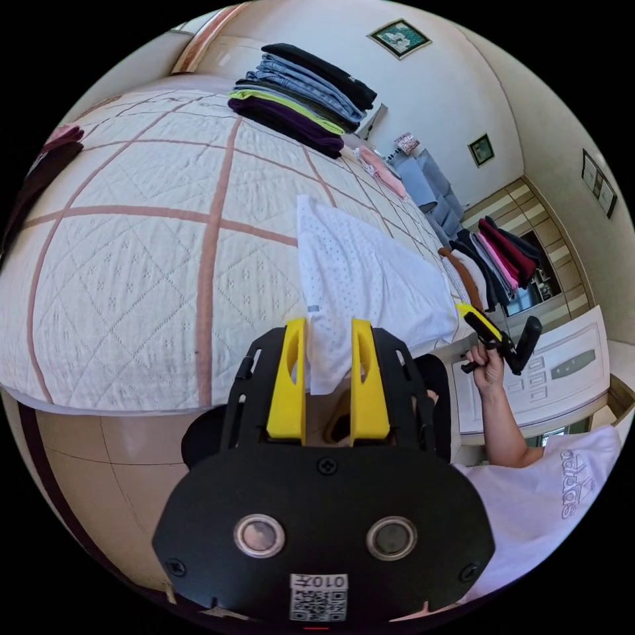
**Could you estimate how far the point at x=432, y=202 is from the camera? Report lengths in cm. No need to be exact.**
147 cm

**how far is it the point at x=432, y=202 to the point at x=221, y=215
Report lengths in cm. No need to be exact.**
216 cm

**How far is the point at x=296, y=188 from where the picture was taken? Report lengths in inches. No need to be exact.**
10 in

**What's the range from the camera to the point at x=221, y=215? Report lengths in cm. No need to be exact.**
15 cm

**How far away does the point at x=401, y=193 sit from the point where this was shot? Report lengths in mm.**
699 mm

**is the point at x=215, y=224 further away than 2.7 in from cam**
Yes

